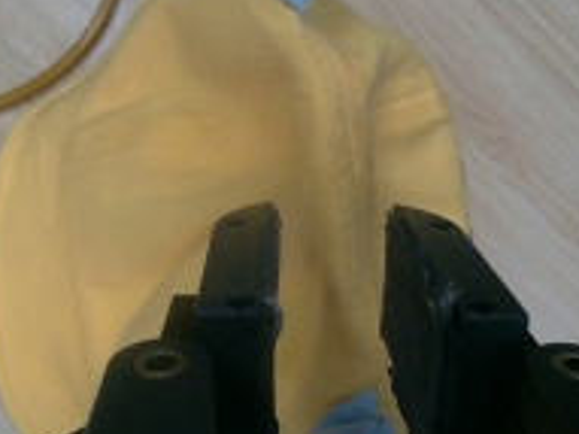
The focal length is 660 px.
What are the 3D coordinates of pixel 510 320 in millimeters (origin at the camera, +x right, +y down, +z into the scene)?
(25, 12, 75)

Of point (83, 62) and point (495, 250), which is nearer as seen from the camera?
point (83, 62)

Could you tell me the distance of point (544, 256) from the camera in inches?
11.50

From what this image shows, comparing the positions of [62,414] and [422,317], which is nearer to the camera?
[422,317]

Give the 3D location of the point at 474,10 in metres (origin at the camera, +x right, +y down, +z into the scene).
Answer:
(0.088, -0.098, 0.318)

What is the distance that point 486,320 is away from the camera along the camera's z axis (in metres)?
0.075

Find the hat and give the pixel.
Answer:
(122, 217)

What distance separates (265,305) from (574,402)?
34mm

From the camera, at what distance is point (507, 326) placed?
0.075 metres

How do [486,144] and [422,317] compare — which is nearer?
[422,317]

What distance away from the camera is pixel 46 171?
228 millimetres

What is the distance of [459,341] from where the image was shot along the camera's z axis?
0.251ft

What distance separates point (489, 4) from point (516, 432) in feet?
0.934

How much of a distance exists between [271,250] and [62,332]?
14.9cm

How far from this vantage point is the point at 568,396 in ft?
0.217

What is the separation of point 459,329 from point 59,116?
0.640 ft

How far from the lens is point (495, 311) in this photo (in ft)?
0.251

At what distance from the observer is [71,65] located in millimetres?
260
